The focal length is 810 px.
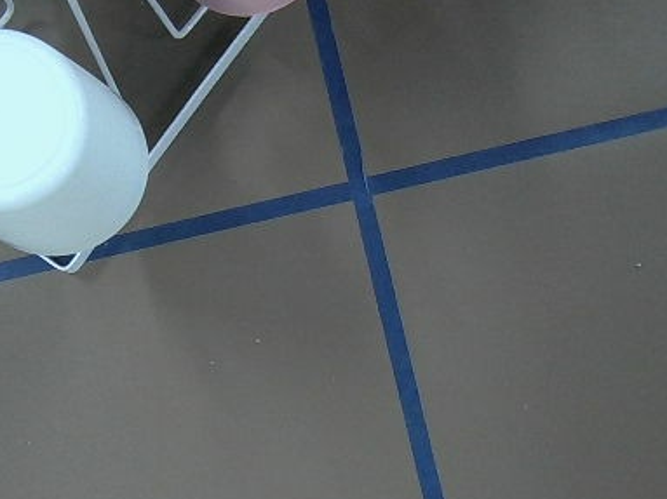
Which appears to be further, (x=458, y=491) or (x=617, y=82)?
(x=617, y=82)

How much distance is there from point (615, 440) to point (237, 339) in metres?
0.195

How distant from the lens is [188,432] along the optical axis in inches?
15.77

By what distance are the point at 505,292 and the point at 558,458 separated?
0.086m

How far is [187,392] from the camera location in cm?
40.3

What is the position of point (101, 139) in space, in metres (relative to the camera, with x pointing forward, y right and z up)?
(0.273, -0.078, 0.037)

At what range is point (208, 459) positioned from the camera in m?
0.399

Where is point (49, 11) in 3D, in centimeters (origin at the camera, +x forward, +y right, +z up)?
(42.4, -14.8, 12.4)

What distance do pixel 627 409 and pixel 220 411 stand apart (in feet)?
0.667

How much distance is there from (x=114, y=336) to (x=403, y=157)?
0.174 meters

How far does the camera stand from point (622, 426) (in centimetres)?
41.0

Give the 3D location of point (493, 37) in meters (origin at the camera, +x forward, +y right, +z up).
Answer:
(0.432, 0.081, 0.107)

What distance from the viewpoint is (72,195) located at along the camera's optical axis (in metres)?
0.268

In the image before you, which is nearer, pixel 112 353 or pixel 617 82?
pixel 112 353

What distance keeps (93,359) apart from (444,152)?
20.8cm

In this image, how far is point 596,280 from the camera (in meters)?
0.419

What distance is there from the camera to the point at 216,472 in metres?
0.399

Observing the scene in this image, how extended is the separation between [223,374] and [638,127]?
244mm

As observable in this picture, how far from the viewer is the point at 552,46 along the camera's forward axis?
17.05 inches

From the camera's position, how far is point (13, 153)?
252 millimetres

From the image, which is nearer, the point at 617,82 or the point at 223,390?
the point at 223,390
